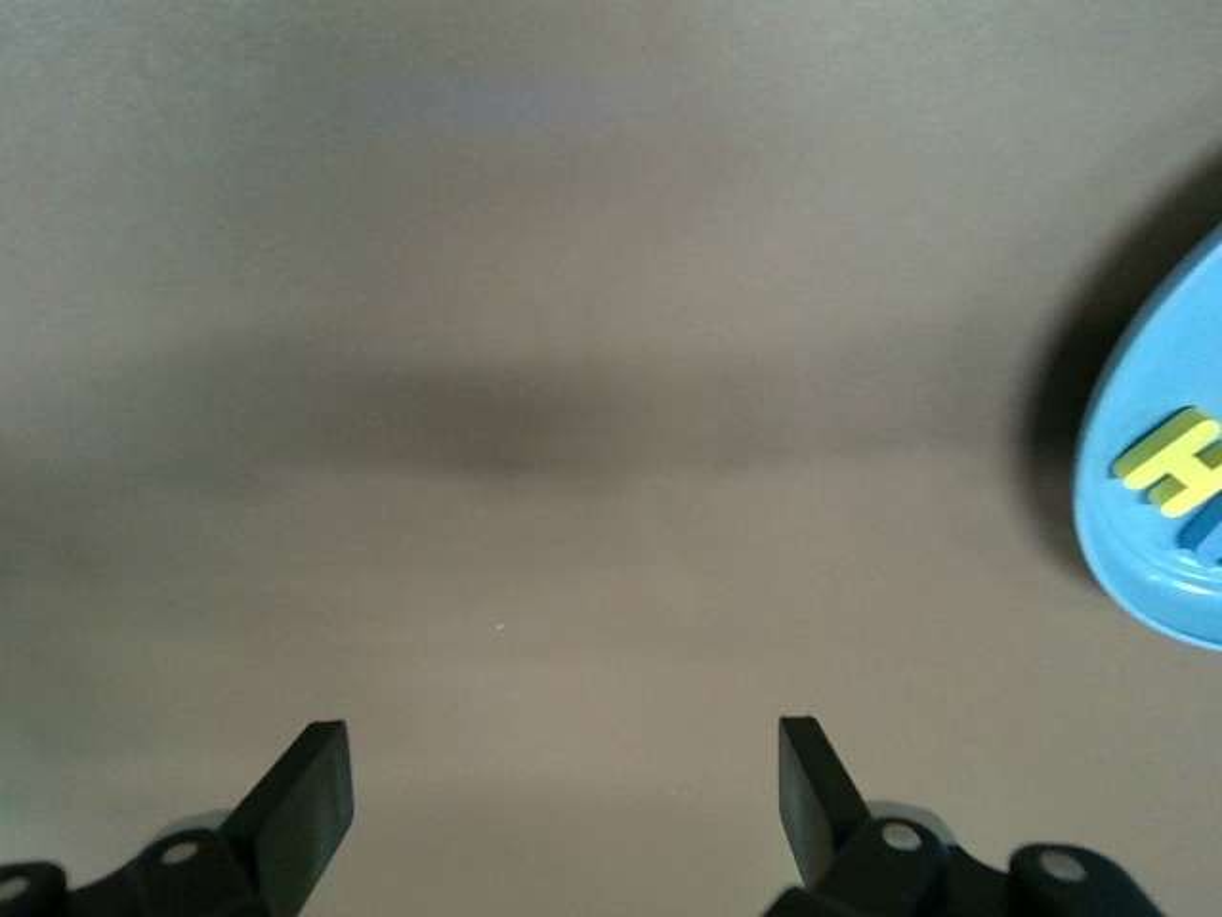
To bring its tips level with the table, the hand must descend 114 mm.
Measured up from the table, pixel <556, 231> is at 0 mm.
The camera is 219 mm above the table.
